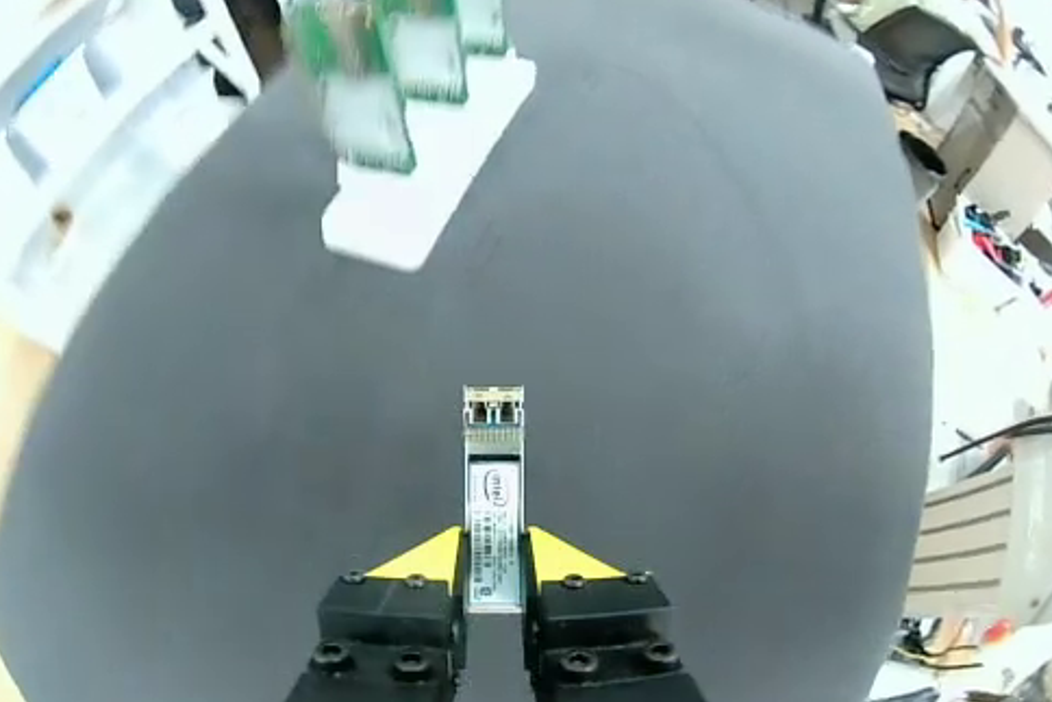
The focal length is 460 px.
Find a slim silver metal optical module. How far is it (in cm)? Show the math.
Pixel: (494, 409)
Endpoints: (466, 499), (522, 499)
Span in the image = 522 - 466 = 56 px
Physical span ≈ 1.4 cm
Distance from the camera = focal length × physical span / span in the image = 460 × 1.4 / 56 = 11.5 cm
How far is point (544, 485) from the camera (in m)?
0.220
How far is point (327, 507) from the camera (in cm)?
22.1
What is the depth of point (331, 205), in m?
0.309
